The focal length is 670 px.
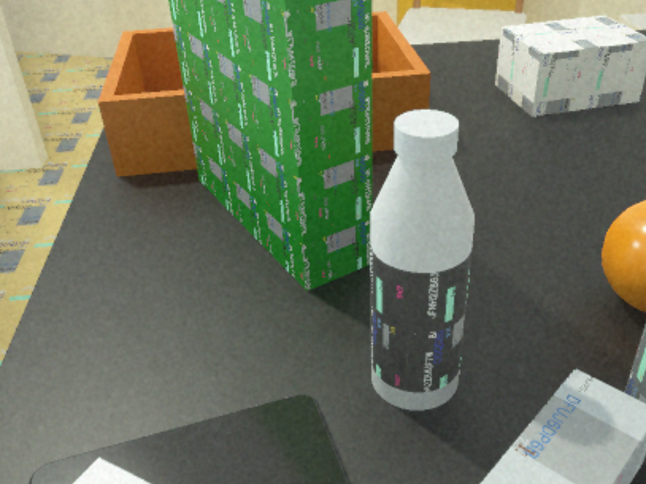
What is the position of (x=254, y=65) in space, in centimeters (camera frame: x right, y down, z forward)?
(-4.3, -11.3, 43.0)

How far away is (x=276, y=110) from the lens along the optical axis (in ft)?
1.389

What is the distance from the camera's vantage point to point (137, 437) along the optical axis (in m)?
0.385

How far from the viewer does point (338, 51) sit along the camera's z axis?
0.400 m

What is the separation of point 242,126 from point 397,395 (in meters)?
0.222

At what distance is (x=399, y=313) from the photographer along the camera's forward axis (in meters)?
0.352

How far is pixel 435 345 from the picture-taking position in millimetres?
362

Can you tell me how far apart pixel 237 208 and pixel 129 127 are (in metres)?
0.140

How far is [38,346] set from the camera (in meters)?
0.451

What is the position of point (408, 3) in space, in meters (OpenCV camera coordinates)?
(0.346, -0.961, 2.699)

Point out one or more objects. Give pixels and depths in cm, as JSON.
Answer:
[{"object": "box", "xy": [572, 64], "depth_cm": 68.0}]

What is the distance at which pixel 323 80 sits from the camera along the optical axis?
0.404 m

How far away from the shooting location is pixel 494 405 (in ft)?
1.282

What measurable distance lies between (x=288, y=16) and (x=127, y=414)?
0.811ft
